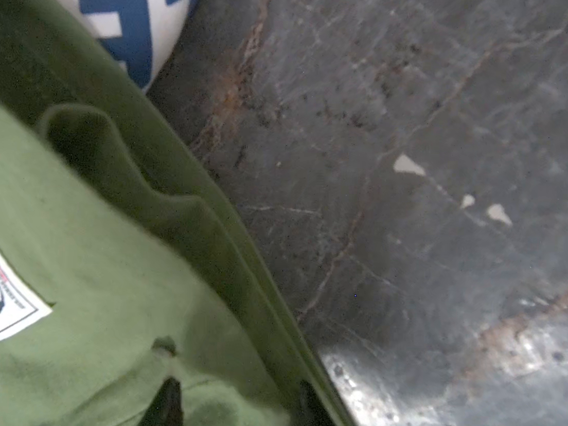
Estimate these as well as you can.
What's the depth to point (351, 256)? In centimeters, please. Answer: 10.8 cm.
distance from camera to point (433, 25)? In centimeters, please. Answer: 9.3 cm.
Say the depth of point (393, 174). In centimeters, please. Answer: 10.1 cm.
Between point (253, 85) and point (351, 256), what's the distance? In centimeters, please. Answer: 5.7 cm.
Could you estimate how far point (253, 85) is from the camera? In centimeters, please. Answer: 10.5 cm.
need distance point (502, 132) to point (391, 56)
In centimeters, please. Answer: 3.3 cm.
